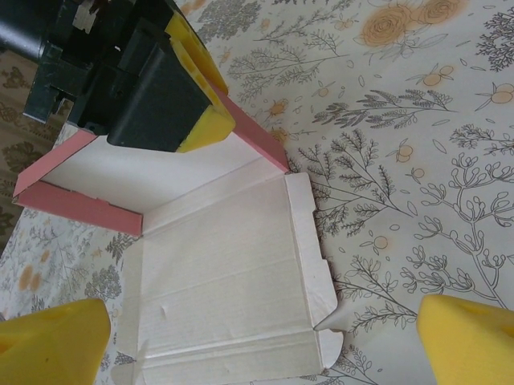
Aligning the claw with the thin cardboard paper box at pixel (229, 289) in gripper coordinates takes 1.0 inches left and 4.7 inches down.
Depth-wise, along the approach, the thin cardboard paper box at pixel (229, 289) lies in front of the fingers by 5.5 inches.
